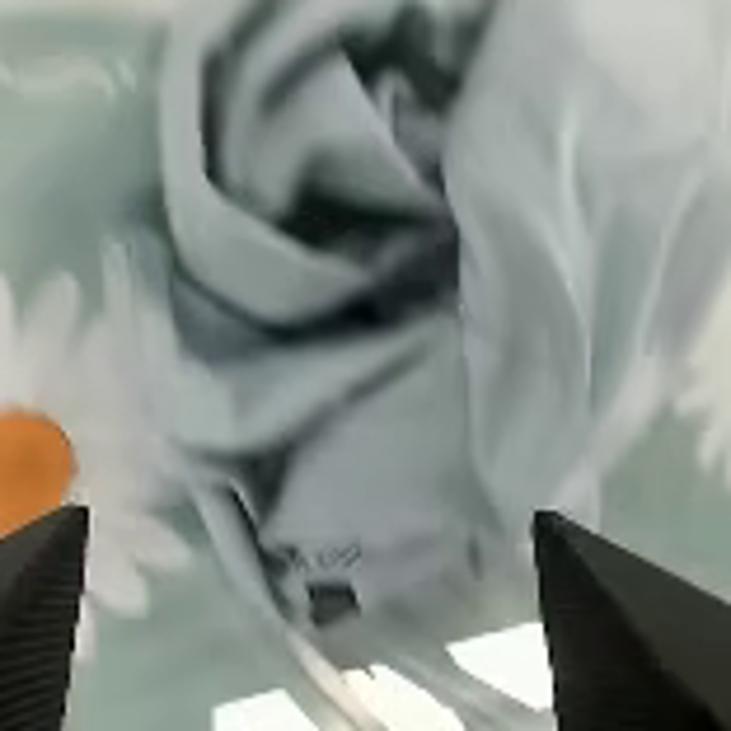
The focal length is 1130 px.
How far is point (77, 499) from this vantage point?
320 millimetres

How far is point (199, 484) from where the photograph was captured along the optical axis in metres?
0.340

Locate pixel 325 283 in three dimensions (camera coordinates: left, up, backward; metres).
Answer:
(0.013, 0.026, -0.359)

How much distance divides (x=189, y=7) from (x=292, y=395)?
122 mm

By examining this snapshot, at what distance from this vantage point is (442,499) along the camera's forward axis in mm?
388

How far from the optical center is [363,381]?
1.208 feet

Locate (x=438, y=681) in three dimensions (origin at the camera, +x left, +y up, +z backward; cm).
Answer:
(-2.5, -11.0, -39.2)

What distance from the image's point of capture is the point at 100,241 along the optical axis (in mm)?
321

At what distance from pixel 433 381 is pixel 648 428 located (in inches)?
4.04

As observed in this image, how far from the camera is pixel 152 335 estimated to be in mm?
330

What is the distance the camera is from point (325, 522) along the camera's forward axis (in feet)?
1.194

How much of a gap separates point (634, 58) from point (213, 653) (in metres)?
0.262

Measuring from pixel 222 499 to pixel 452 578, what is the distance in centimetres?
9.4

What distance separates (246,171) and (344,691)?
17.2cm

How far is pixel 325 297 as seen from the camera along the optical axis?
1.180 ft

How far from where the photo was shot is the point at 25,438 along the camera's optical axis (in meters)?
0.311

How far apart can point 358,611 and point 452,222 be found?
0.440 feet

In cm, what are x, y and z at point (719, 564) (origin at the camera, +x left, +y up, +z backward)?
(-14.4, -8.1, -46.2)
